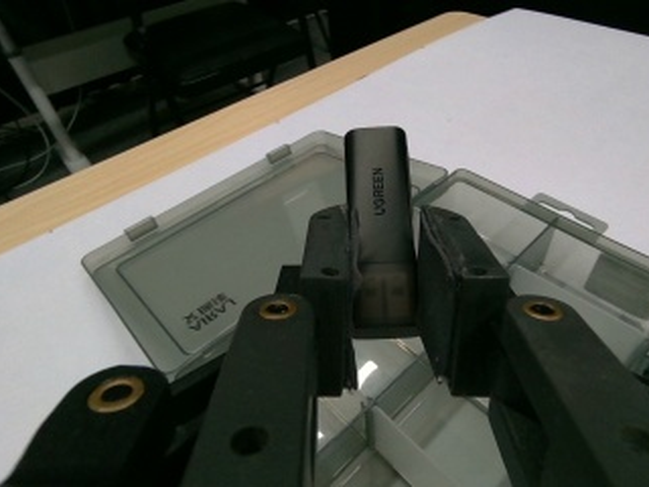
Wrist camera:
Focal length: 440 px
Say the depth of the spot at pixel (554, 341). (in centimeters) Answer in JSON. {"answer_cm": 6}
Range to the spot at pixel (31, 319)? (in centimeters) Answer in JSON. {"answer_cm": 26}
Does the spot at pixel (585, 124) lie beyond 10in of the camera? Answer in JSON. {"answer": true}
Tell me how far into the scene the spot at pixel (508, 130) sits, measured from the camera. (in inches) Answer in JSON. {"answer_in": 14}
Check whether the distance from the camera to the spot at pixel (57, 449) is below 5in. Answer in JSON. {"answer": true}
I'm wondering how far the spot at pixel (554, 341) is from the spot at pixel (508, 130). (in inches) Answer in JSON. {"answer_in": 13}
